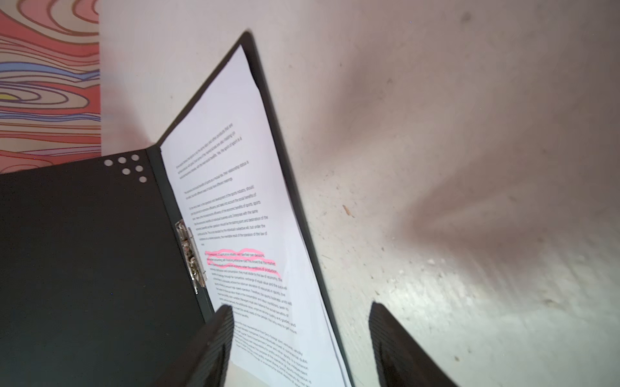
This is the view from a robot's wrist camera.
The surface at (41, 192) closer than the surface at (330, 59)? nope
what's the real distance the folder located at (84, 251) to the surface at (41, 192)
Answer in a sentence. That's roughly 0.076 metres.
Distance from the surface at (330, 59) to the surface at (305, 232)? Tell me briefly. Approximately 0.103 metres.
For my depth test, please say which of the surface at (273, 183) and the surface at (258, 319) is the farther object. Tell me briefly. the surface at (258, 319)
